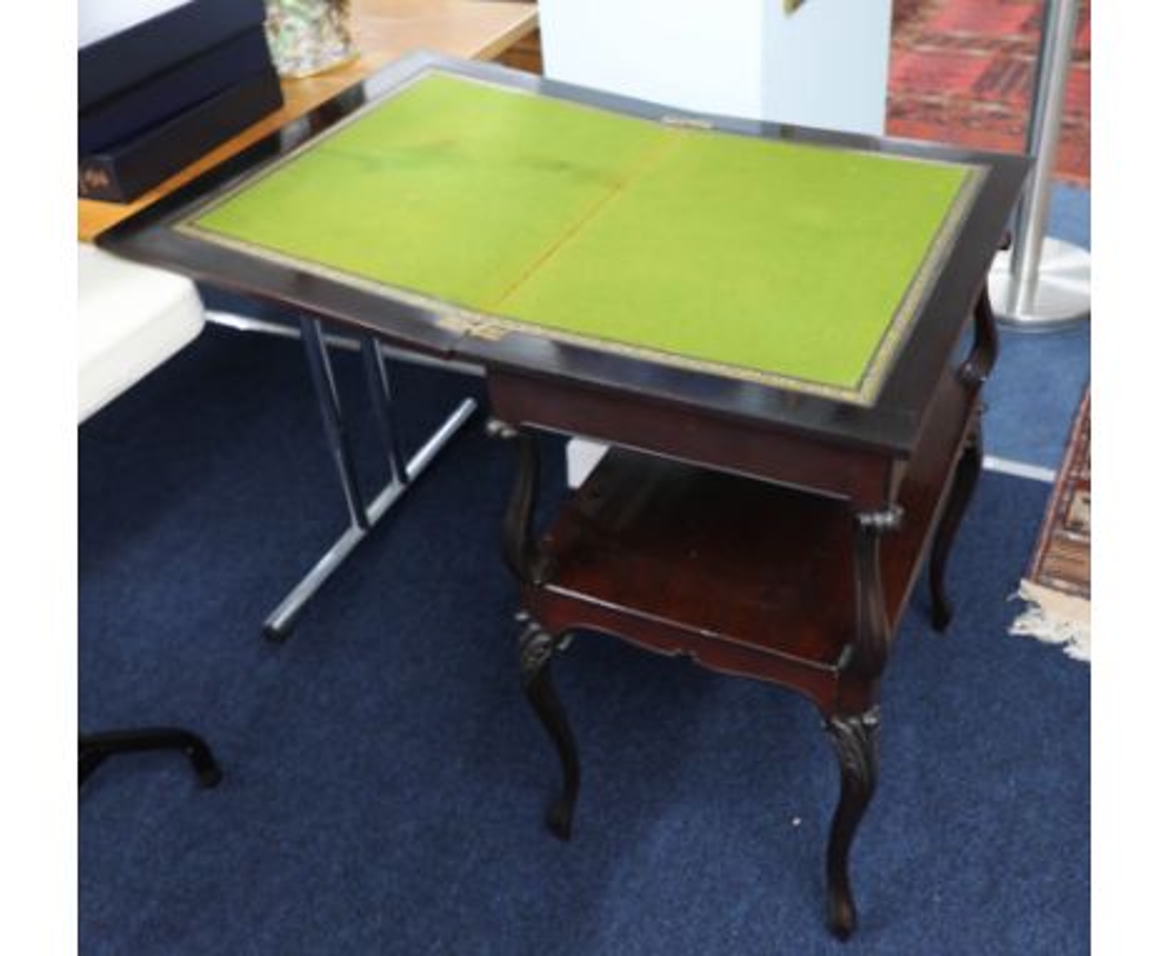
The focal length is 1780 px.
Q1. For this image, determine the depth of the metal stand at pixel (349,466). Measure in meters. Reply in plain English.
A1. Around 2.73 m.

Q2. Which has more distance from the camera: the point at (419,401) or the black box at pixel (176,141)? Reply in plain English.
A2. It's the point at (419,401).

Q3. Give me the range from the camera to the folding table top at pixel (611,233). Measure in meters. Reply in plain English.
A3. Looks like 1.99 m.

